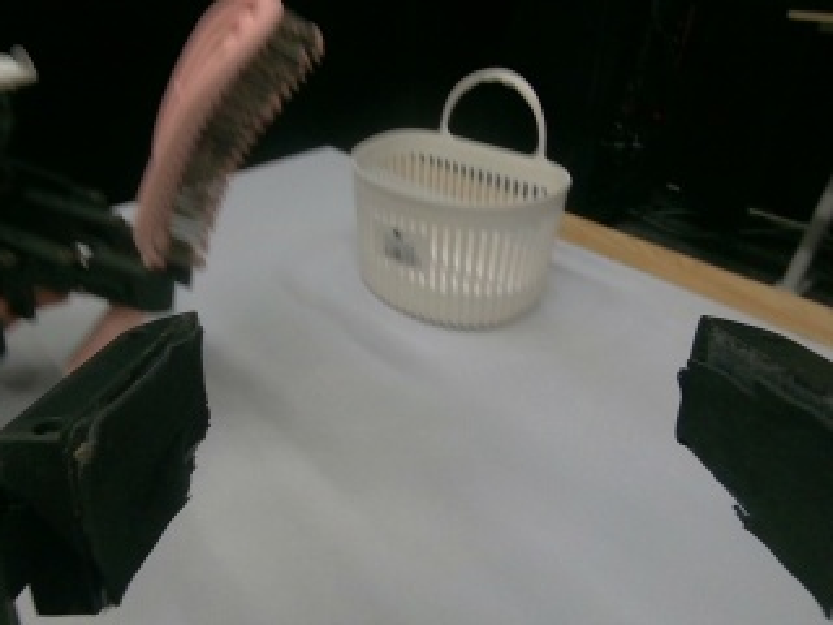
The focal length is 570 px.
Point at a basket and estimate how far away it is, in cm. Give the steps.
Position in the image: (459, 222)
Edges: (355, 205), (565, 194)
Span in pixels = sqrt((565 - 355)^2 + (205 - 194)^2) = 210 px
True span ≈ 14.3 cm
Depth = focal length * true span / span in pixels = 570 * 14.3 / 210 = 38.8 cm
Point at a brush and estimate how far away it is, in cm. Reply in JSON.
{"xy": [209, 123], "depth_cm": 21.7}
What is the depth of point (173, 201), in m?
0.231
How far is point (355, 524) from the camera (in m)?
0.280
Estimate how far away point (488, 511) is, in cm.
28.7
